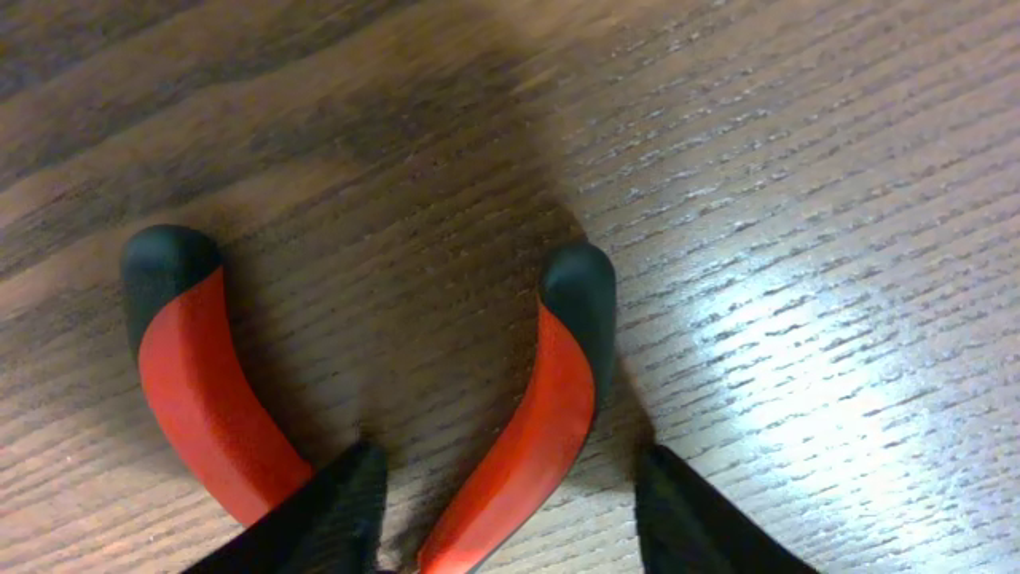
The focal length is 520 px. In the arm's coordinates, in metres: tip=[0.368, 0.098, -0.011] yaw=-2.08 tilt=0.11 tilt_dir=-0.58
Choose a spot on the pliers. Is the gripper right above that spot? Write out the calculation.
Pliers: pixel (309, 512)
Going straight down, the gripper lands at: (508, 471)
Offset right in the image ≈ -0.025 m
Offset up in the image ≈ 0.014 m, ignoring height (the point only appears below the landing spot because of the viewpoint)
Image right, in the arm's axes = (cos(yaw), sin(yaw)) = (cos(-2.08), sin(-2.08)) = (-0.487, -0.873)
Image up, in the arm's axes = (-sin(yaw), cos(yaw)) = (0.873, -0.487)
Move = offset right × image right + offset up × image up = -0.025 × (-0.487, -0.873) + 0.014 × (0.873, -0.487) = (0.024, 0.015) m
Goal = tip + move = (0.368, 0.098) + (0.024, 0.015) = (0.392, 0.113) m
Distance to move = √(0.024² + 0.015²) = 0.028 m
Lined up (within 0.02 m)? 0.028 ≥ 0.02, so no
